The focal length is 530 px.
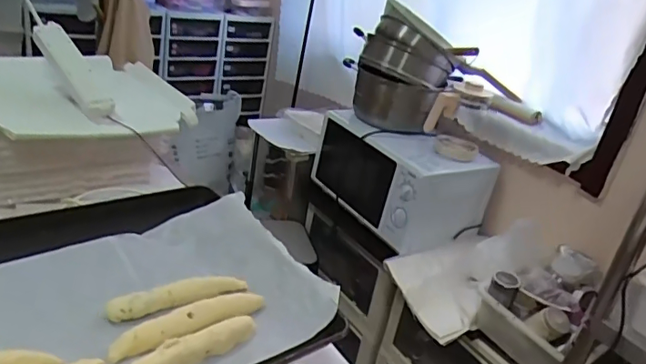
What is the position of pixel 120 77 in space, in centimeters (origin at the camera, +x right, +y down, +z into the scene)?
(-47.4, -24.4, 124.3)

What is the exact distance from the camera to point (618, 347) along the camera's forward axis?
0.982 metres

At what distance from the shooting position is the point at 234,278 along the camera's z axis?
72.7 centimetres

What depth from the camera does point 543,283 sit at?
1353mm

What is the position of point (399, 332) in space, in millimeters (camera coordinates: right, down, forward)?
(226, 443, 1561)

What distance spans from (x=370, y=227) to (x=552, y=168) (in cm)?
54.0

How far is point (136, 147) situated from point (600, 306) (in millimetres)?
937

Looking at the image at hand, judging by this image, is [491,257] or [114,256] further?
[491,257]

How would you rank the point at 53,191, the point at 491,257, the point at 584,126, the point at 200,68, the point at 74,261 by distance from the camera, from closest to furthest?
1. the point at 74,261
2. the point at 53,191
3. the point at 491,257
4. the point at 584,126
5. the point at 200,68

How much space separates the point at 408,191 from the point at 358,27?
0.599 metres

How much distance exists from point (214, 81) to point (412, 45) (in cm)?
138.1

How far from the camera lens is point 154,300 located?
26.13 inches

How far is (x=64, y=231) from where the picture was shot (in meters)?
0.787

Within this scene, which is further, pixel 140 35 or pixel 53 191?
pixel 140 35

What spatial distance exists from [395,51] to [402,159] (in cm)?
32.9

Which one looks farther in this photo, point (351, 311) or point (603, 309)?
point (351, 311)

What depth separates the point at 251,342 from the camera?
0.650 meters

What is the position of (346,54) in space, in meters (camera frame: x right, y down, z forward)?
(0.078, -0.432, 1.794)

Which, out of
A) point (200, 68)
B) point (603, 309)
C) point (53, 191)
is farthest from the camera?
point (200, 68)

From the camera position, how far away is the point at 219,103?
249.0 centimetres

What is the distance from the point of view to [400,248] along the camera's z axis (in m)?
1.595

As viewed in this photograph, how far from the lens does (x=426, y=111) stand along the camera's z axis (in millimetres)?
1682

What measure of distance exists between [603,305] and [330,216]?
920mm
